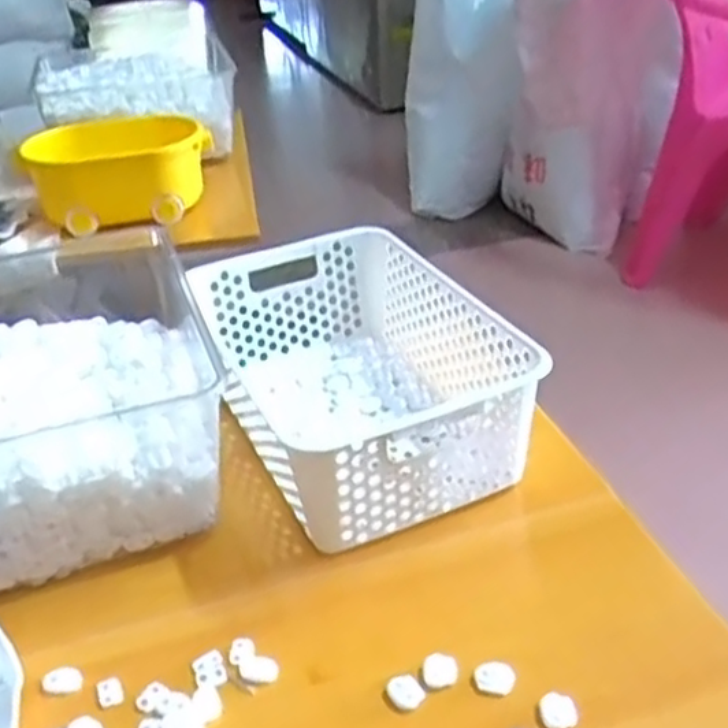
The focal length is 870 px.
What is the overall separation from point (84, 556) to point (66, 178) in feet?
2.134

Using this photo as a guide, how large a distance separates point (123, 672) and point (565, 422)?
6.183ft

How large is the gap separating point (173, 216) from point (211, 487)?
0.614 metres

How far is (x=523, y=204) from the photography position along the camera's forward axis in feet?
7.220

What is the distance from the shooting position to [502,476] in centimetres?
65.5

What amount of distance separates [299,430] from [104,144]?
1.931 feet

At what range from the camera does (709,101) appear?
1.765 m

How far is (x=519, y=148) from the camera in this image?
7.034ft

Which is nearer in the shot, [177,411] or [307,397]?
[177,411]

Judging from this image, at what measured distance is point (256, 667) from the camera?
1.787 feet

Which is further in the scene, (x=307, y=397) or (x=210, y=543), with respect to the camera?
(x=307, y=397)

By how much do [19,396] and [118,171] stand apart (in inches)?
21.85

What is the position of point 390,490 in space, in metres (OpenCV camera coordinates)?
(0.019, 0.088, 0.604)

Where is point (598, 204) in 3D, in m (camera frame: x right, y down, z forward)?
(0.573, -0.389, 2.130)

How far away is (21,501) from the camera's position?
22.57 inches

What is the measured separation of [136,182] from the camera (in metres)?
1.135

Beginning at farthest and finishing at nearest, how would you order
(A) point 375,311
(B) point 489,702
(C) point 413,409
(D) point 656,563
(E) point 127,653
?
(A) point 375,311
(C) point 413,409
(D) point 656,563
(E) point 127,653
(B) point 489,702

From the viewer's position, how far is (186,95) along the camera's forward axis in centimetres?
132.2

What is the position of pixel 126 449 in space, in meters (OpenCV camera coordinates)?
(-0.170, 0.061, 0.625)

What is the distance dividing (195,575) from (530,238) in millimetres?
1658

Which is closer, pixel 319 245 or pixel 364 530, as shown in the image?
pixel 364 530

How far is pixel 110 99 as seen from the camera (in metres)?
1.288

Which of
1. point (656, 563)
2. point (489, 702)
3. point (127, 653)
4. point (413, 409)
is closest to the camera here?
point (489, 702)
